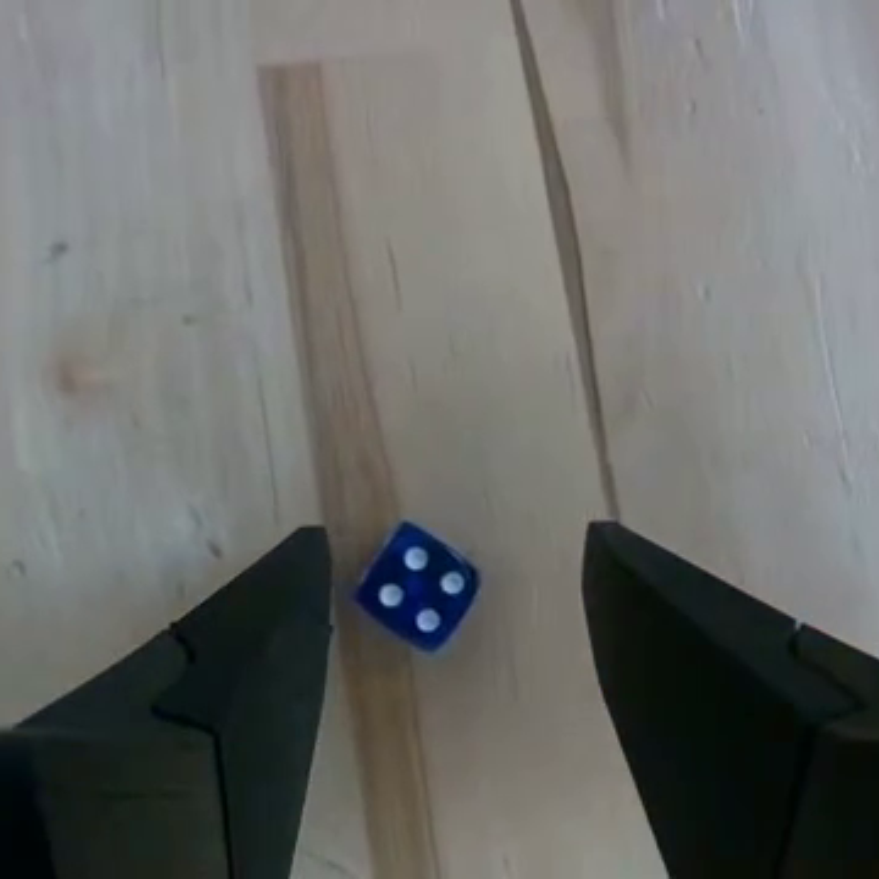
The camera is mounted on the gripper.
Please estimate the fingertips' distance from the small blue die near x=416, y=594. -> 0.009 m.
